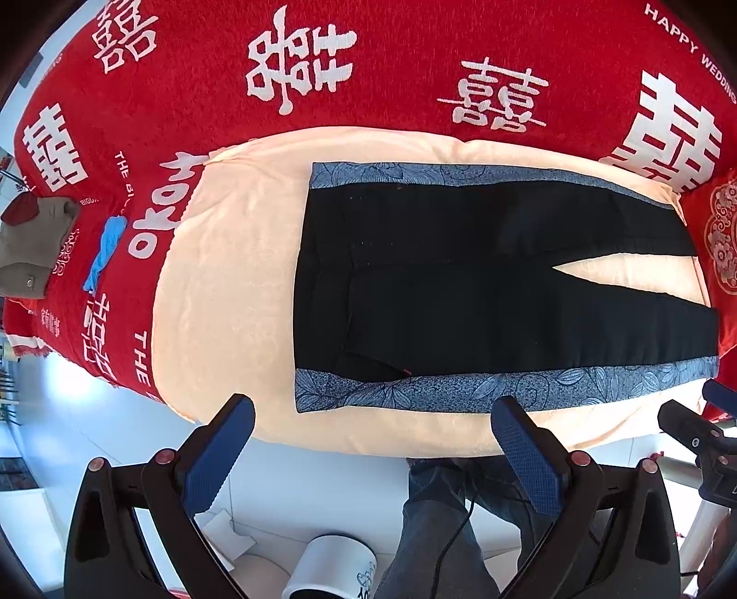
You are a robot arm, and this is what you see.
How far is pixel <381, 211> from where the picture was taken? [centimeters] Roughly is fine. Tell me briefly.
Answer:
About 35 centimeters from the camera.
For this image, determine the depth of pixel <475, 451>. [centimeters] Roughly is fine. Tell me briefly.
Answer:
Maybe 30 centimeters.
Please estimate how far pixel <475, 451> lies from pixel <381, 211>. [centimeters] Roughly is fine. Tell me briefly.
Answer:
Approximately 32 centimeters.
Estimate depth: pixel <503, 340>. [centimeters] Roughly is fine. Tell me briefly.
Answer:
The depth is 29 centimeters.
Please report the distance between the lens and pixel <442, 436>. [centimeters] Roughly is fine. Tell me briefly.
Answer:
Pixel <442, 436> sits about 30 centimeters away.
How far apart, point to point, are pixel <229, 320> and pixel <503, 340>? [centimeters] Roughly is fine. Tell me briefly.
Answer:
It comes to 33 centimeters.
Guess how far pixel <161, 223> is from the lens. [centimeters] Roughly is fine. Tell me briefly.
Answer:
About 41 centimeters.
